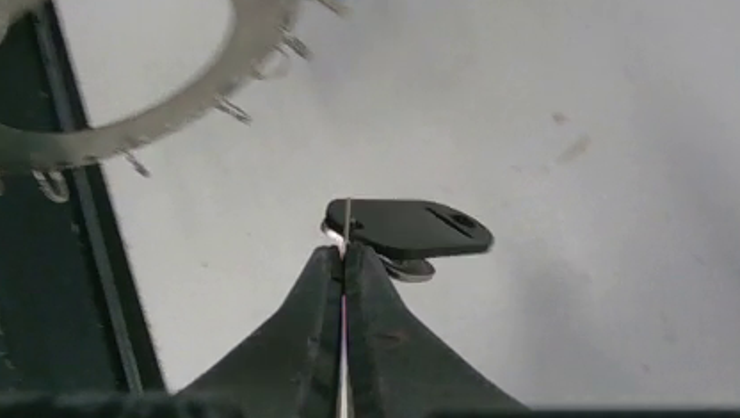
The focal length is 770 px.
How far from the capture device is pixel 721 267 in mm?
326

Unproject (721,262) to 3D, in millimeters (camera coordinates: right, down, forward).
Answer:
(147, 22, 327)

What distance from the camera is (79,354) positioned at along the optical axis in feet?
1.37

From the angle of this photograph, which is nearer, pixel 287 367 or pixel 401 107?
pixel 287 367

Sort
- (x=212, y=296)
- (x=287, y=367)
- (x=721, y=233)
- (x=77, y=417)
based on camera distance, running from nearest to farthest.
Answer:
(x=77, y=417) → (x=287, y=367) → (x=721, y=233) → (x=212, y=296)

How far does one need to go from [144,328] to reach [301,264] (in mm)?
97

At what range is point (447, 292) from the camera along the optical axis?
0.36 m

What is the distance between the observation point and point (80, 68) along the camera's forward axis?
438mm

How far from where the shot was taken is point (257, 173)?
0.40 metres

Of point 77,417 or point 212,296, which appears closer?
point 77,417

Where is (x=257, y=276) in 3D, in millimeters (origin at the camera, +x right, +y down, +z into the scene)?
(-57, 34, 389)

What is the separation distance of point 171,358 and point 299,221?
0.324 feet

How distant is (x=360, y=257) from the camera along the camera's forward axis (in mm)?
134

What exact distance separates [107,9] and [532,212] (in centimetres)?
27.0

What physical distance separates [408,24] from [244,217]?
0.13 metres

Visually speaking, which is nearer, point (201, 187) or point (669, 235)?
point (669, 235)

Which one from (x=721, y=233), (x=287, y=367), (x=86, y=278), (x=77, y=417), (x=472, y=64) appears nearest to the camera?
(x=77, y=417)

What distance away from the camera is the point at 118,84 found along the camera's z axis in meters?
0.43

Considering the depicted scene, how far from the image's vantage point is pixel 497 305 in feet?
1.16

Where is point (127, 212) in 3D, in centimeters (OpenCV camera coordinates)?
(-13.3, 0.2, 41.7)

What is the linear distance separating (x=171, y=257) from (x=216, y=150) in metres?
0.06

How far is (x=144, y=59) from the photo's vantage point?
1.397 feet

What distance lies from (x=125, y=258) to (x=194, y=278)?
47 mm
